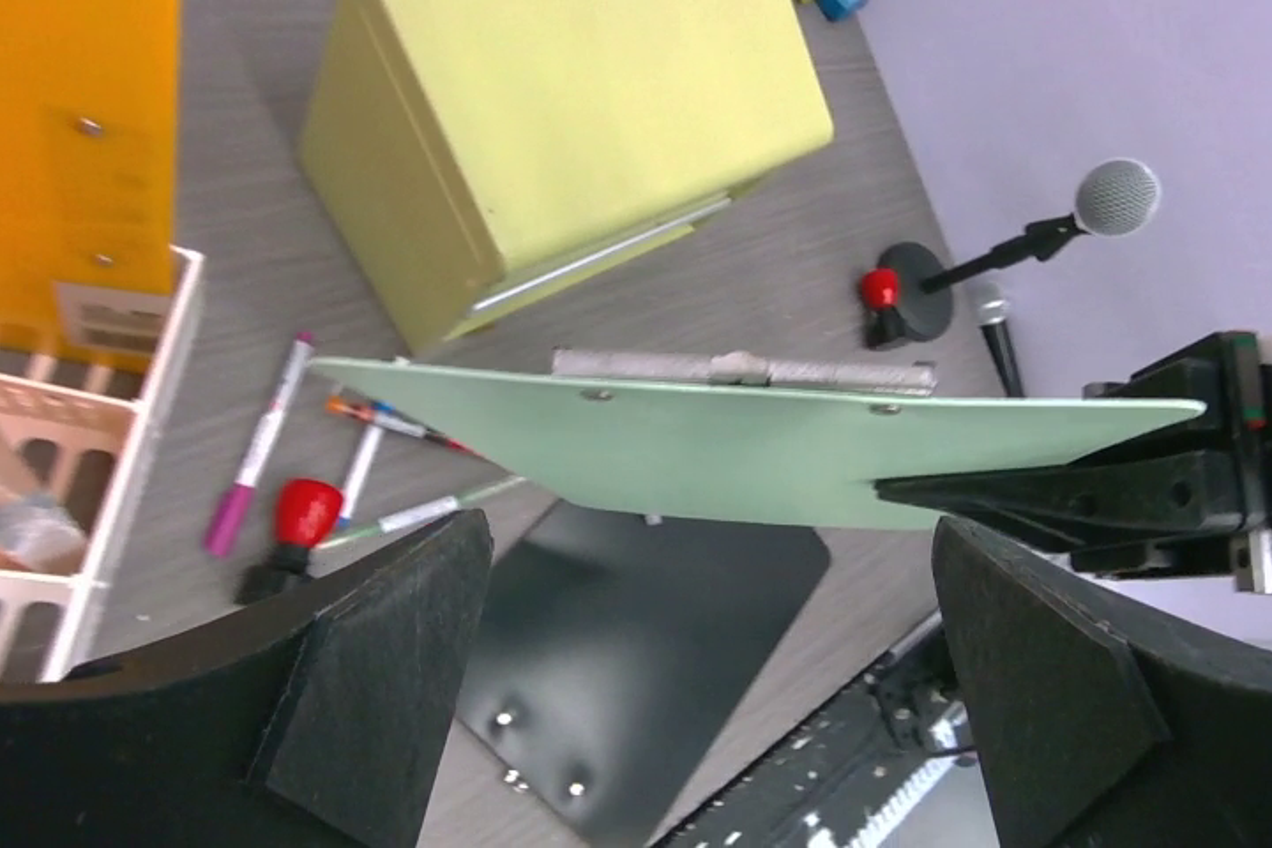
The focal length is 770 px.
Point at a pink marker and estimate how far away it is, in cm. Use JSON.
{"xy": [239, 495], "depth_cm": 43.5}
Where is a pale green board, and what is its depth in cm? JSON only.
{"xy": [525, 424], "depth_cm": 23.8}
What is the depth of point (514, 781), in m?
0.50
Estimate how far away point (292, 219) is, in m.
0.49
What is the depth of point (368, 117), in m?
0.40
